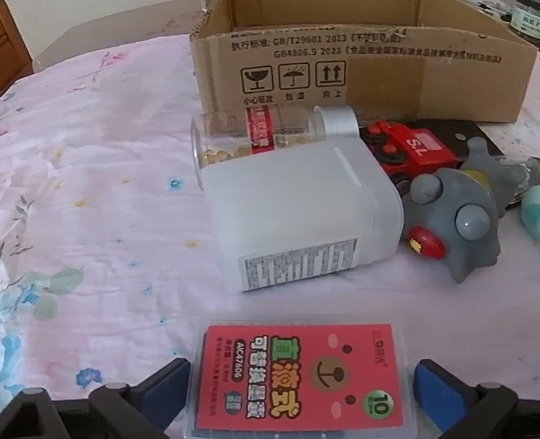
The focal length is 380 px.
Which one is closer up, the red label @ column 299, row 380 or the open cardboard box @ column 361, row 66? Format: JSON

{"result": "red label"}

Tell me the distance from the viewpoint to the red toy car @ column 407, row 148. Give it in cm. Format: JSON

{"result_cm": 20.6}

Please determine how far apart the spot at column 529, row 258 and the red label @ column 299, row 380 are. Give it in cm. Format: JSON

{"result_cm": 14.9}

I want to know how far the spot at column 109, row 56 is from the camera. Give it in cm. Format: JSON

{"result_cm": 42.8}

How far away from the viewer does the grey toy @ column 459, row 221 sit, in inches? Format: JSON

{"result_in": 6.3}

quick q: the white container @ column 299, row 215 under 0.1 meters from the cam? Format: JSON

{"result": false}

